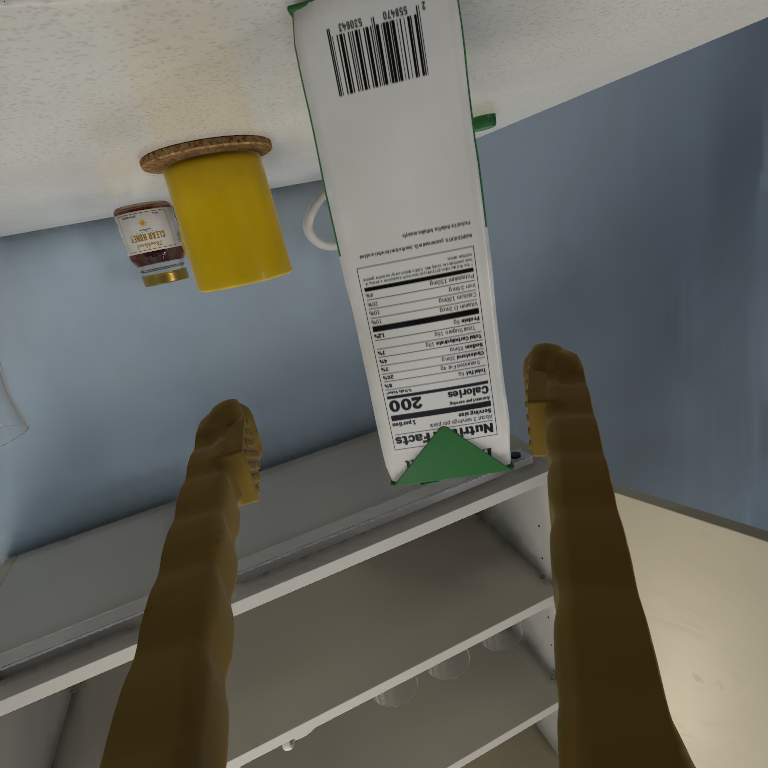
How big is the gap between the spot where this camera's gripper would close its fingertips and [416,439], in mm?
46

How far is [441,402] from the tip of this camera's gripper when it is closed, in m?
0.040

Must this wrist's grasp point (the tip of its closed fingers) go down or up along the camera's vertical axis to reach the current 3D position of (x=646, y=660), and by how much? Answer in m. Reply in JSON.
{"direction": "down", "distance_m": 0.027}

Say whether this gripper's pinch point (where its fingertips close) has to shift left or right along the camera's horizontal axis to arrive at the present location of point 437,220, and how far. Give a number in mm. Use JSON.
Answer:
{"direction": "right", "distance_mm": 19}

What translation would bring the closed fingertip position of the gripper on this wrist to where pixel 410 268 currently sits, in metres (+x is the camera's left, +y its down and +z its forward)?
(-0.009, -0.052, 0.013)

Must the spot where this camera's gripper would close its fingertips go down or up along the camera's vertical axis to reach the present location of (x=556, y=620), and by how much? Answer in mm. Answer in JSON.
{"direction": "down", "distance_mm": 27}

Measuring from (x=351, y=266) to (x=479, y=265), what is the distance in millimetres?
50

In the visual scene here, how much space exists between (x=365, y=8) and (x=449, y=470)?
179mm

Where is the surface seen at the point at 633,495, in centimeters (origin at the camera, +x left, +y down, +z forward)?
(-30.8, 13.8, 58.3)

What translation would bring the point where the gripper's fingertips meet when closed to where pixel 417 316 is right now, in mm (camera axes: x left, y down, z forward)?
(-12, -34, 20)

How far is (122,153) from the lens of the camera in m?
0.318

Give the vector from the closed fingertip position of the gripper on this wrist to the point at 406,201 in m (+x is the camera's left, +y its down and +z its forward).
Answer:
(-0.007, -0.076, 0.005)

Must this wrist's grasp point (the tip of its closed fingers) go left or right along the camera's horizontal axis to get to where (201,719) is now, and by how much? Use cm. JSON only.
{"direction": "left", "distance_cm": 2.7}

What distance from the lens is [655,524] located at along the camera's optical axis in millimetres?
568

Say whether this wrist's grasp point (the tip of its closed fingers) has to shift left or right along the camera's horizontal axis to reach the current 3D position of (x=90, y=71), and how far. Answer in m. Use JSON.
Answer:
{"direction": "left", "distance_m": 0.114}

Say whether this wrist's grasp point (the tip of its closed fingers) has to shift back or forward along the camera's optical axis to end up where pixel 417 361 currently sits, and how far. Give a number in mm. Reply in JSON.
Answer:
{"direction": "forward", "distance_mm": 27}

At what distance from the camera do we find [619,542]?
77 millimetres

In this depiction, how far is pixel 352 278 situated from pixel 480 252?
0.168 feet

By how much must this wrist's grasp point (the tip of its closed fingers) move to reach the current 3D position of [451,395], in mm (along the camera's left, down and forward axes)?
(-28, -2, 31)

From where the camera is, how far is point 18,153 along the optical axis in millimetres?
269
